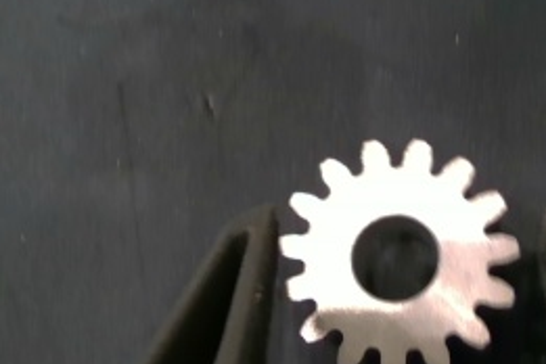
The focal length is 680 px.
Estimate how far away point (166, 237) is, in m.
0.149
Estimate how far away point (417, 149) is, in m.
0.124
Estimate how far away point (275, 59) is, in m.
0.150
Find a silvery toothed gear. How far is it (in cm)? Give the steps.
Location: (408, 197)
Endpoints: (294, 277), (512, 239)
Apparent size = sqrt((512 - 294)^2 + (277 - 239)^2) = 221 px
Physical size: about 3.9 cm
Distance = focal length * physical size / apparent size = 680 * 3.9 / 221 = 12.0 cm
